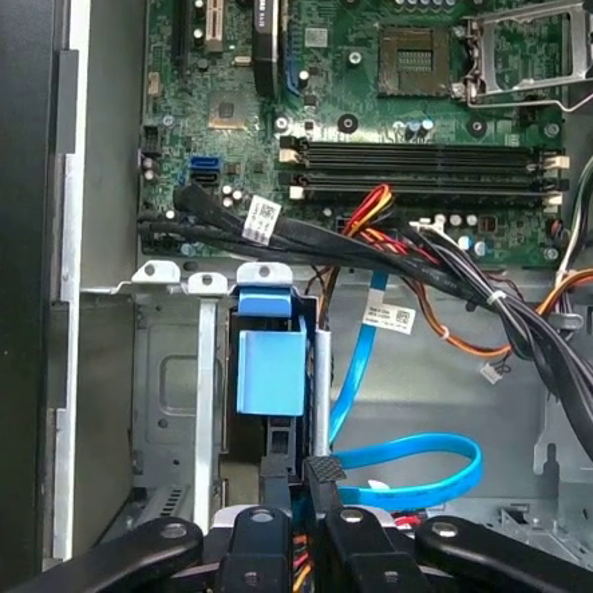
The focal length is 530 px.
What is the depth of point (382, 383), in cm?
32.3
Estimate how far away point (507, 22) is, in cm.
30.8
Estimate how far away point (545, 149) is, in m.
0.292
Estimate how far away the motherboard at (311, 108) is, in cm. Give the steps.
Physical size ≈ 24.1 cm
Edges: (143, 108), (560, 108)
Size in the image = 560 - 143 = 417 px
Depth = focal length * physical size / size in the image = 530 * 24.1 / 417 = 30.6 cm
